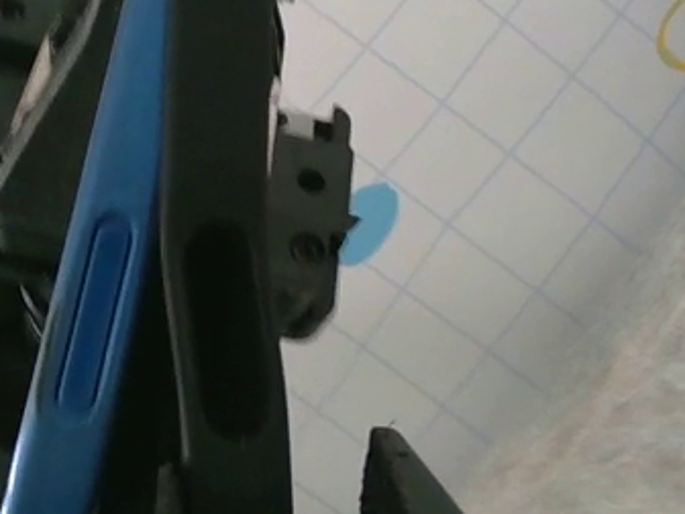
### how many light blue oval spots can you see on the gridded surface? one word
One

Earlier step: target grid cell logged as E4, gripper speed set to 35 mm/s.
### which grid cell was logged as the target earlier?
The target grid cell was logged as E4.

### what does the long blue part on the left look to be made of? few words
Looks like smooth plastic

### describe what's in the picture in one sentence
A close-up of blue and black gripper-like parts over a white surface with blue grid lines, with a light blue oval, part of a yellow ring and a blurry beige textured area at the lower right.

### how much behind the spot at (231, 302) is the spot at (392, 413)
Answer in mm.
approximately 676 mm

### What distance separates the spot at (392, 413) from the spot at (231, 302), in mm?
approximately 692 mm

### Let me know the depth of the spot at (667, 461). Answer in mm.
approximately 517 mm

### From the camera's viewpoint, is the spot at (384, 170) closer in than the spot at (168, 272)? Return a boolean.
false

